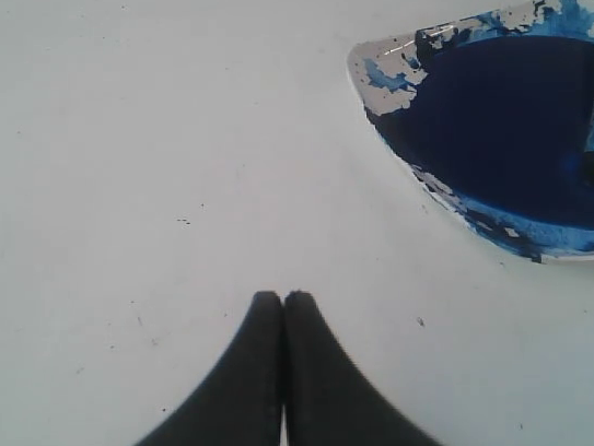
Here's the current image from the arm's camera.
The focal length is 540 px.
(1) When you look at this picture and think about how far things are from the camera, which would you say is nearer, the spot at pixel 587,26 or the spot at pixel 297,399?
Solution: the spot at pixel 297,399
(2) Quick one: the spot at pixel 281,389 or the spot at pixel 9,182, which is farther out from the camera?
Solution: the spot at pixel 9,182
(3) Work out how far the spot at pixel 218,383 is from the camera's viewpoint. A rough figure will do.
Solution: 81 millimeters
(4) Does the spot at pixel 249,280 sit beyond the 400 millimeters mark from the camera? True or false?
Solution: false
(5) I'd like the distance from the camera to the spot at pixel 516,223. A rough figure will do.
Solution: 292 millimeters
